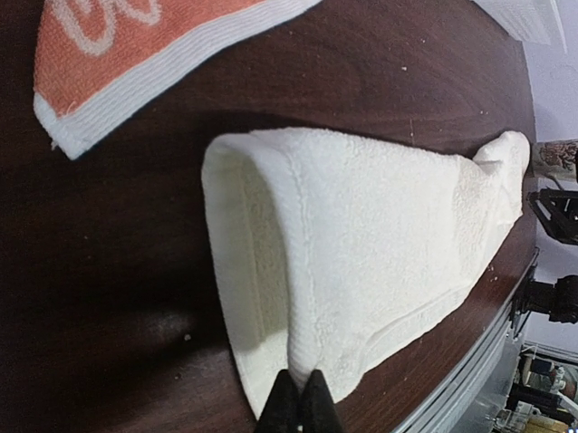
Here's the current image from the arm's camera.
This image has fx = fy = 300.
the point at <71, 383> range from camera: 77 millimeters
the point at <97, 332> distance from the point at <128, 220>: 40 millimeters
depth of the point at <128, 220>: 90 millimeters
line length the point at <269, 227> to the point at <71, 383>: 95 millimeters
camera depth of the point at <97, 332>: 84 millimeters
spatial distance the point at <409, 81> to the point at <213, 333>: 187 millimeters
